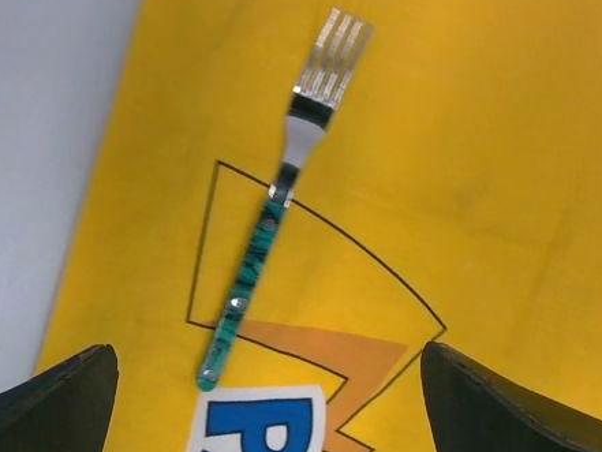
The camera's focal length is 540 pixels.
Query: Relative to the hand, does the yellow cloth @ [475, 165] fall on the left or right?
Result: right
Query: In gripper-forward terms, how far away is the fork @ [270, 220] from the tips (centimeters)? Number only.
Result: 13.2
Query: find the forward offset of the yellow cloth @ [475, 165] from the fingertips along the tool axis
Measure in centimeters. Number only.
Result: 16.8
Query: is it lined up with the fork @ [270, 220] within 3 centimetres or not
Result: no
